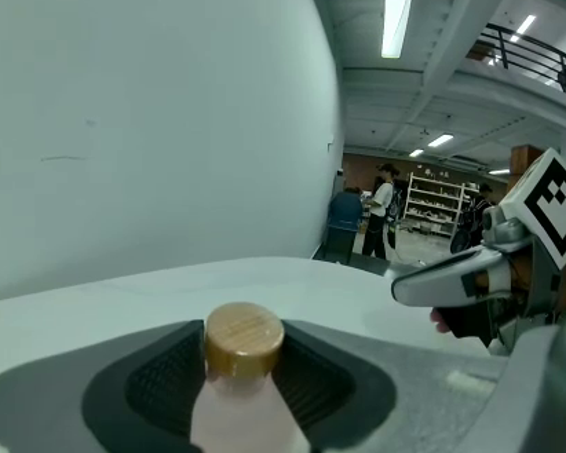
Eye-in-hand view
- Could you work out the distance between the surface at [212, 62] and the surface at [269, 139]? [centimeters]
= 36.4
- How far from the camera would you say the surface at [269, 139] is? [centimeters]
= 71.0
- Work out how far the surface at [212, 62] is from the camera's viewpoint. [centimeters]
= 36.3
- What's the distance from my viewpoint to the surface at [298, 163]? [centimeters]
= 109.9
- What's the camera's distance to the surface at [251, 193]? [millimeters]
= 657
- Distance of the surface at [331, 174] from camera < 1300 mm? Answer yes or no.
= no
